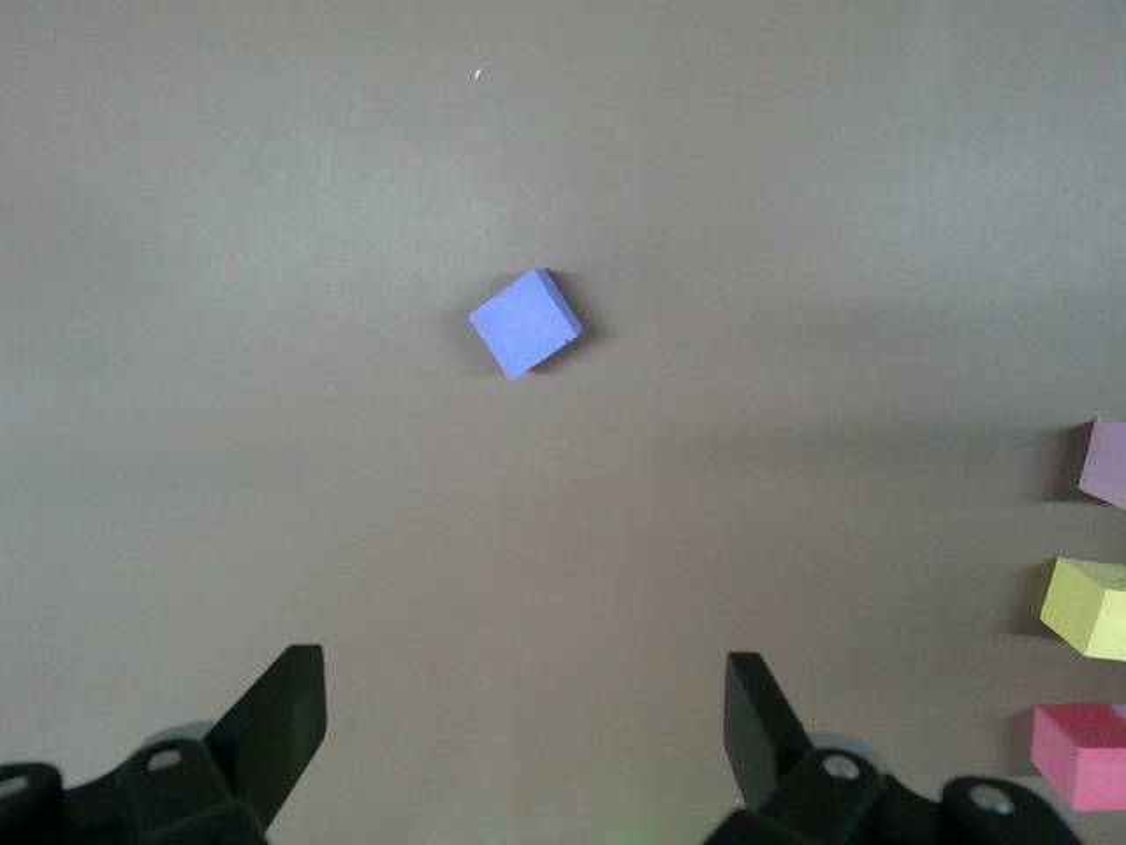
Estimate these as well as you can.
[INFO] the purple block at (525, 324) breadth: 6 cm.
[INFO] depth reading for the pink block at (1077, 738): 56 cm.
